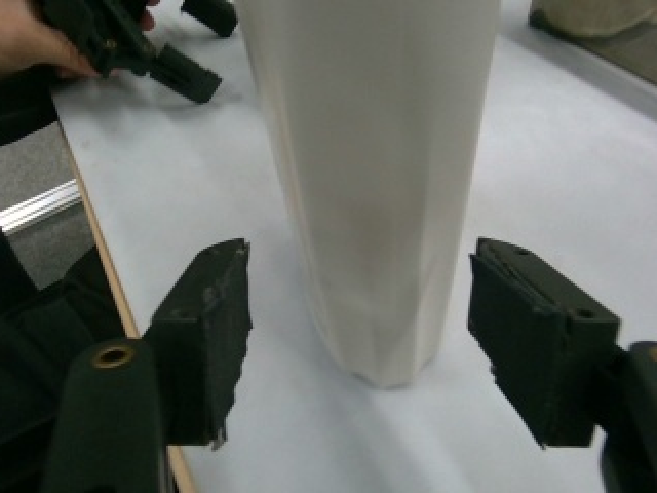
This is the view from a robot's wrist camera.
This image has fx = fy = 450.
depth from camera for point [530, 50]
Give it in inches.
11.5in
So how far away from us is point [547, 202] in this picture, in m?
0.219m
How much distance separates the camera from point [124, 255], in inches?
9.1in
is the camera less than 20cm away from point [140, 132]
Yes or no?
No
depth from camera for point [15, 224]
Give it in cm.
117.4cm
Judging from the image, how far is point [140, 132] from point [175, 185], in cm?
6.2cm
